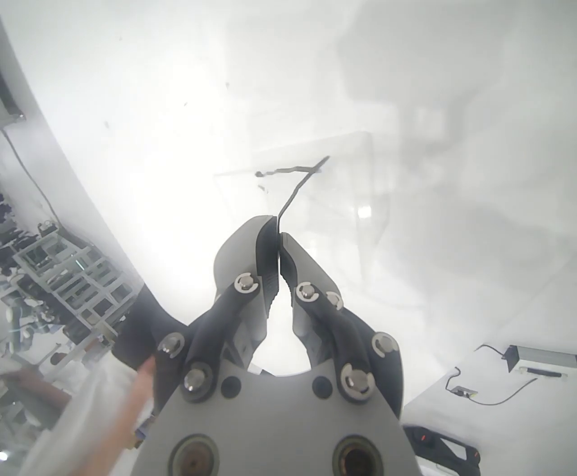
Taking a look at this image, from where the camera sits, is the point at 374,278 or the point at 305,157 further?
the point at 374,278

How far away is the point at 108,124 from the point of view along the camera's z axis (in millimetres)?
237

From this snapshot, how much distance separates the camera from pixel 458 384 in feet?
3.983

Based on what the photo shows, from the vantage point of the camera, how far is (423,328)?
200mm

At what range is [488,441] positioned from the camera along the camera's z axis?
137.2cm

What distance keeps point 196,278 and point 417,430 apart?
7.729ft

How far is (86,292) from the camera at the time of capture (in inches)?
123.00

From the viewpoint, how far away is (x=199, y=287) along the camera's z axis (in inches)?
15.72

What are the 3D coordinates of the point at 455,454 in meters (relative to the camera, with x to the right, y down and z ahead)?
(1.272, 1.575, 1.367)

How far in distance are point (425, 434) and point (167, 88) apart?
8.361ft

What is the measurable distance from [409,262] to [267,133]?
14.5 cm

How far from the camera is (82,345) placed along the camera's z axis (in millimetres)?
3100

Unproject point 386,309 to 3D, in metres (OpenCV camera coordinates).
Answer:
(0.104, 0.071, 0.208)

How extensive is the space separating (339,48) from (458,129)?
75 mm

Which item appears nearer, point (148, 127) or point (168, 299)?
point (148, 127)

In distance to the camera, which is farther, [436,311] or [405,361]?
[405,361]

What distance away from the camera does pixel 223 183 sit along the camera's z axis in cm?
20.8
